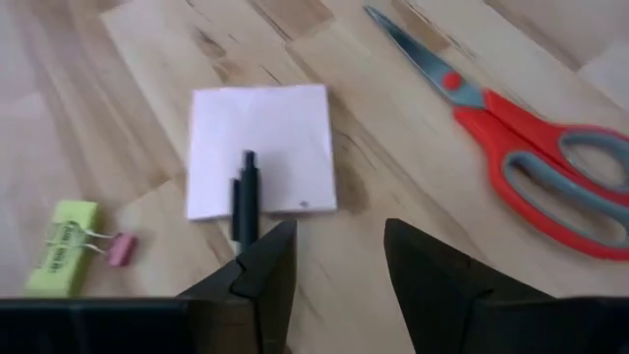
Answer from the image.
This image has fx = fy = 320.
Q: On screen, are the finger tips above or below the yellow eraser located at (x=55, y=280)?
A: Above.
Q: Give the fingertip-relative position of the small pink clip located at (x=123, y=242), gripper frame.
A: Left 10.6 centimeters; down 2.7 centimeters; forward 3.9 centimeters.
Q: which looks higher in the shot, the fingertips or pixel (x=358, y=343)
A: The fingertips.
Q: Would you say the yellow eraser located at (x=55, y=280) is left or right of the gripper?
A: Left.
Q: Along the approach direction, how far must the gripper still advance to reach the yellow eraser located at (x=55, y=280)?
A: ~2.6 centimeters.
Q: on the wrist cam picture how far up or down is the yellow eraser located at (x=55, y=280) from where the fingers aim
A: Down 4.0 centimeters.
